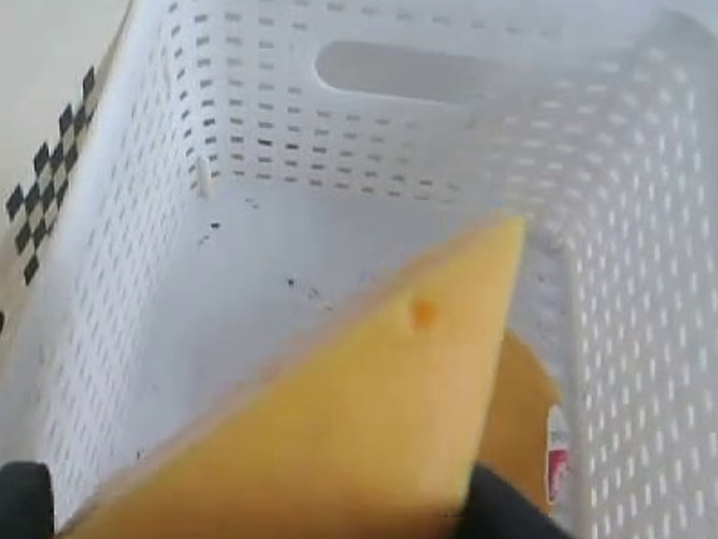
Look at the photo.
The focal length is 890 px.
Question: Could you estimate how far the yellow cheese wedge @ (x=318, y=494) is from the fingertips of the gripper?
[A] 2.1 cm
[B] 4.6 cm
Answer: [A] 2.1 cm

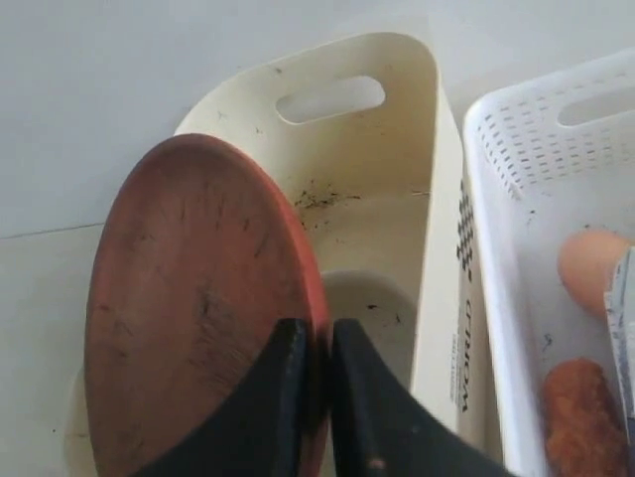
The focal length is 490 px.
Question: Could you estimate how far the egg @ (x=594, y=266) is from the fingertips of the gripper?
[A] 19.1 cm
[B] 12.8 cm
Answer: [A] 19.1 cm

